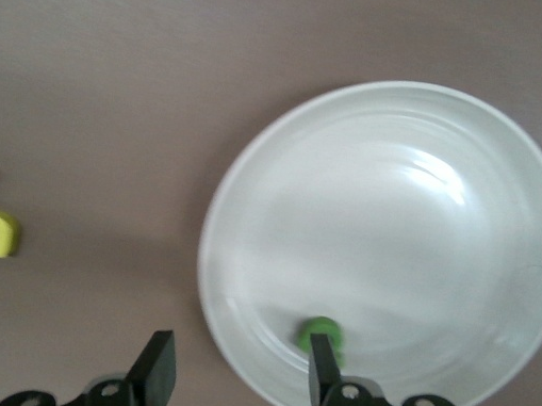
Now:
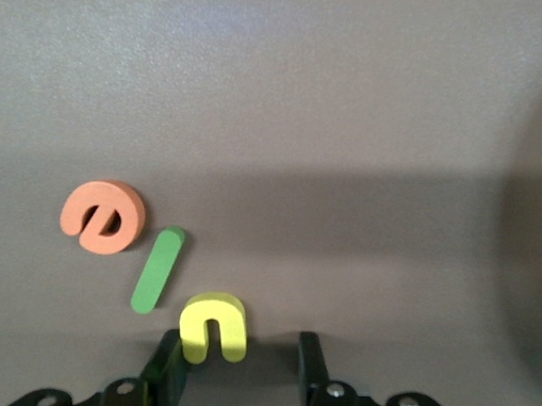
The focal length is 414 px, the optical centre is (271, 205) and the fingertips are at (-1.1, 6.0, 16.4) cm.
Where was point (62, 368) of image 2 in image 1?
out of view
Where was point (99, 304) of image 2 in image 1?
out of view
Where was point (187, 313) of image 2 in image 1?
out of view
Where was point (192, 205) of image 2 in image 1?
[3, 153]
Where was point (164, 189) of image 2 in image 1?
out of view
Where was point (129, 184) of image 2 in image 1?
out of view
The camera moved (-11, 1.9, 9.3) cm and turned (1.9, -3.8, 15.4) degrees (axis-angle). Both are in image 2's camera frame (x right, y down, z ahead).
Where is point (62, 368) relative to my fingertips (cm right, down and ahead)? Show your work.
Match in image 1: out of view, so can't triangulate
Estimated depth ≈ 15.8 cm
Right of the camera = (x − centre x) × depth / focal length = (62 − 271) × 15.8 / 414 = -8.0 cm
Down from the camera = (y − centre y) × depth / focal length = (368 − 205) × 15.8 / 414 = 6.2 cm
Offset = (right, down, depth) − fingertips = (-8.0, 6.2, 15.8) − (-1.1, 6.0, 16.4) = (-6.9, 0.2, -0.6) cm
Between the fingers? no
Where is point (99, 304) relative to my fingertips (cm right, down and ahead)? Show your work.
Match in image 1: out of view, so can't triangulate
Estimated depth ≈ 15.3 cm
Right of the camera = (x − centre x) × depth / focal length = (99 − 271) × 15.3 / 414 = -6.4 cm
Down from the camera = (y − centre y) × depth / focal length = (304 − 205) × 15.3 / 414 = 3.7 cm
Offset = (right, down, depth) − fingertips = (-6.4, 3.7, 15.3) − (-1.1, 6.0, 16.4) = (-5.3, -2.3, -1.1) cm
Between the fingers? no
